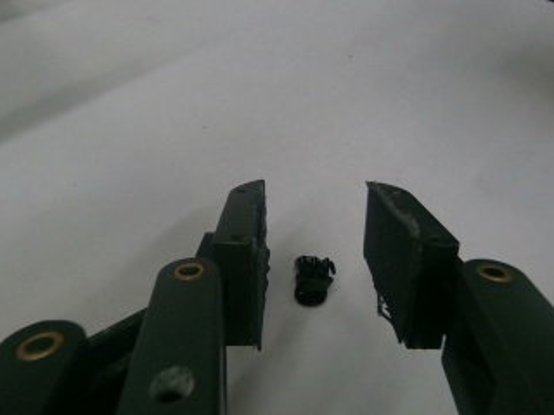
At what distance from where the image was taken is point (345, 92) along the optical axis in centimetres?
18.2

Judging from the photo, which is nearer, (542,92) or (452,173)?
(452,173)

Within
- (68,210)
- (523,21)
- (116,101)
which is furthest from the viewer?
(523,21)

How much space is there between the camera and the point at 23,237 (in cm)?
11.7

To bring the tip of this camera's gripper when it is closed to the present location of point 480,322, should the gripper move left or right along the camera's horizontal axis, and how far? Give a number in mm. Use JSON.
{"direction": "right", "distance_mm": 23}

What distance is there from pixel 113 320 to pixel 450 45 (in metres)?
0.229

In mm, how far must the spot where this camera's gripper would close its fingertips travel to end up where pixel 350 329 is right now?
38

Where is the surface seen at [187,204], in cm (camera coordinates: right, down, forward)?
(-3.1, -0.1, 13.3)

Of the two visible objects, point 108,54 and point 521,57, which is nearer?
point 108,54

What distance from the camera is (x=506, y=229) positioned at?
0.147m

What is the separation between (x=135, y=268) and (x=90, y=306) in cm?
1.6

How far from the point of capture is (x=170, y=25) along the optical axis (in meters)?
0.193

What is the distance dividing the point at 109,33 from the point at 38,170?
0.088 metres

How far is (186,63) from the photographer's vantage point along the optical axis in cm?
17.8

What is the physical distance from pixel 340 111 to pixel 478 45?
0.399 ft

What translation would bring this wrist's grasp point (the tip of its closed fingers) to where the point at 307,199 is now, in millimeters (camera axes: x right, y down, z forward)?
(1, -5, 30)

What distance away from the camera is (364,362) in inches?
4.35

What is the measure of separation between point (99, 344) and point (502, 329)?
0.211 feet

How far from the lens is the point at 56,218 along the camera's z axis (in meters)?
0.122

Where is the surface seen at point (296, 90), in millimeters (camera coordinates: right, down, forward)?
(9, -55, 177)

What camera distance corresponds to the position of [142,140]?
146mm

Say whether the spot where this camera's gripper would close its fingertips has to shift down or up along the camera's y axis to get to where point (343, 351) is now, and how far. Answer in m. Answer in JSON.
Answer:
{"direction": "down", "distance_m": 0.041}

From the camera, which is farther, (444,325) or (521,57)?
(521,57)

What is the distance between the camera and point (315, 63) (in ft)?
0.632

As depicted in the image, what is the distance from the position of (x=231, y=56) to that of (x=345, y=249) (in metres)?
0.115

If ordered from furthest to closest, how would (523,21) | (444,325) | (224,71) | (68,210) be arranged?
1. (523,21)
2. (224,71)
3. (68,210)
4. (444,325)

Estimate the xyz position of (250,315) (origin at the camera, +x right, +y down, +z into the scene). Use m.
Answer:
(-0.006, 0.022, 0.077)
